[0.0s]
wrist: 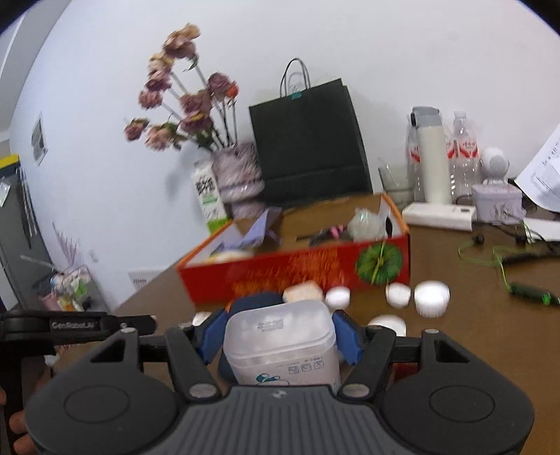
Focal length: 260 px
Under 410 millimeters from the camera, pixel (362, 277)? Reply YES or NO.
YES
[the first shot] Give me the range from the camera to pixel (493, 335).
175 millimeters
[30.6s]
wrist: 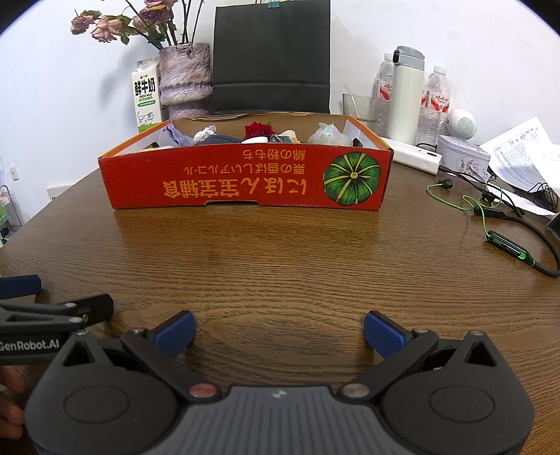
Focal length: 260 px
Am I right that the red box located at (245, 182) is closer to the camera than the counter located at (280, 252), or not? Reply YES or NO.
NO
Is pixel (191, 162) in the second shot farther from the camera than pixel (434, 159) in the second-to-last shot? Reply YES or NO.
NO
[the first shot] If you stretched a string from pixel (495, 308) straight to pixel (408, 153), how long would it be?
466 millimeters
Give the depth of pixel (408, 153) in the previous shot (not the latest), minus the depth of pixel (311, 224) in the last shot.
303 millimeters
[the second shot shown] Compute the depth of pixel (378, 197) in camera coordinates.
253 millimeters
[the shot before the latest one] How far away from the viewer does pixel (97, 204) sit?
1131 millimeters
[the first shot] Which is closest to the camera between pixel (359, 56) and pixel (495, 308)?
pixel (495, 308)
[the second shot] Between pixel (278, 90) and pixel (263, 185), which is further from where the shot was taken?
pixel (278, 90)
